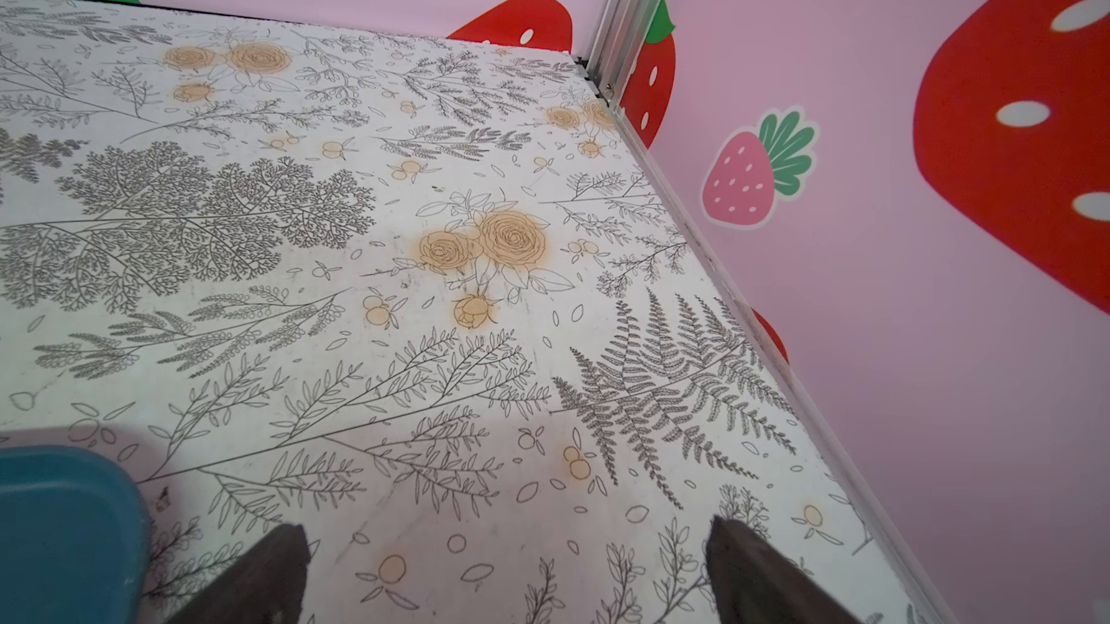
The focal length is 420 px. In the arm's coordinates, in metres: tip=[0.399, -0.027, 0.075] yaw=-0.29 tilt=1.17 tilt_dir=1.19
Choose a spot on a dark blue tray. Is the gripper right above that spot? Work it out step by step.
Dark blue tray: at (30, 519)
Where the gripper would land: (472, 596)
Error right in the image ≈ -0.135 m
Error up in the image ≈ 0.012 m
Image right, in the arm's axes = (cos(yaw), sin(yaw)) = (cos(-0.29), sin(-0.29)) = (0.958, -0.286)
Image up, in the arm's axes = (-sin(yaw), cos(yaw)) = (0.286, 0.958)
Move = error right × image right + error up × image up = -0.135 × (0.958, -0.286) + 0.012 × (0.286, 0.958) = (-0.126, 0.050) m
Target = tip + move = (0.399, -0.027) + (-0.126, 0.050) = (0.273, 0.023) m
Length of the move = √((-0.126)² + 0.050²) = 0.136 m
Lined up (within 0.02 m)? 0.136 ≥ 0.02, so no
